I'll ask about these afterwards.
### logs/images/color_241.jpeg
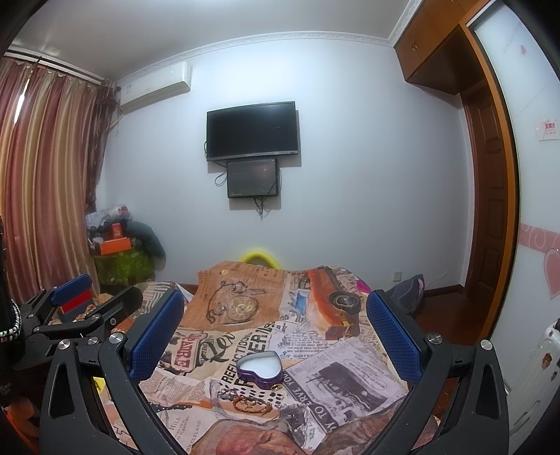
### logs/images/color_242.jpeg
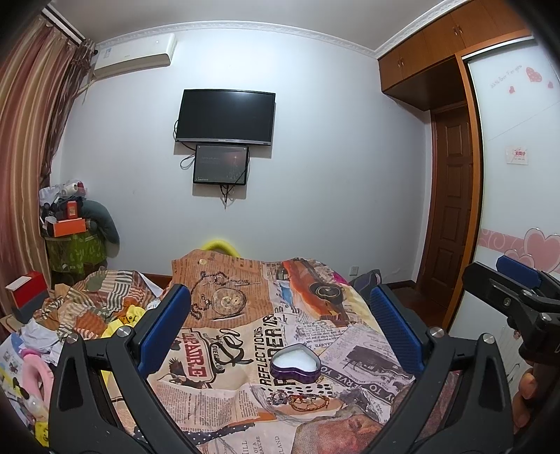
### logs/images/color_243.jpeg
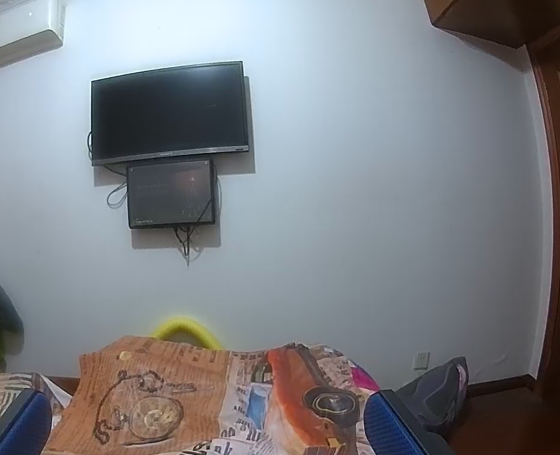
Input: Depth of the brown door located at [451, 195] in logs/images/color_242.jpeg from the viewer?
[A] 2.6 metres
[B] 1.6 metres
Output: [B]
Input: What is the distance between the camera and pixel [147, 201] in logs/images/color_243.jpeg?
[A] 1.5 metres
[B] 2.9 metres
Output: [A]
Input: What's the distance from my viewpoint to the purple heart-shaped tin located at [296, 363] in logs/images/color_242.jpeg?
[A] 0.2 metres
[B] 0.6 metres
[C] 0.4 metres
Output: [C]
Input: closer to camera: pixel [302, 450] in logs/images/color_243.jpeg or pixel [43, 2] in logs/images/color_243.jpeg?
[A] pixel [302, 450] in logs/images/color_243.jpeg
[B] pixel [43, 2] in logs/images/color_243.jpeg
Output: [A]
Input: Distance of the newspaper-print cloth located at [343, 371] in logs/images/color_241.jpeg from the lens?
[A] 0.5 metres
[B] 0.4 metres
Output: [B]
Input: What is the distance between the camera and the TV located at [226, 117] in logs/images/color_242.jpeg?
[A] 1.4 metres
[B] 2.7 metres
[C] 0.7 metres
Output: [A]
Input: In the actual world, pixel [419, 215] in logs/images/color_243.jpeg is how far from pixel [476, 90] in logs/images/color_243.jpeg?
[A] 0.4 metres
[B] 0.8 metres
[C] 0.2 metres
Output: [B]
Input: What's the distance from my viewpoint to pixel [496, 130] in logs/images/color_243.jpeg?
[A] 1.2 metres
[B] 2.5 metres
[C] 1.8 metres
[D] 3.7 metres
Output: [C]
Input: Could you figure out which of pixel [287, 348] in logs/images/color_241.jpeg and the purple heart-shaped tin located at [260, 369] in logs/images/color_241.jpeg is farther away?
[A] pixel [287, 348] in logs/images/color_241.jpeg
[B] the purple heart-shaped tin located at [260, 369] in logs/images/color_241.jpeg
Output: [A]
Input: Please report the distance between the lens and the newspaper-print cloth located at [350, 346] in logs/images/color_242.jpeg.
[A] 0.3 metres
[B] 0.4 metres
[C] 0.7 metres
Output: [B]
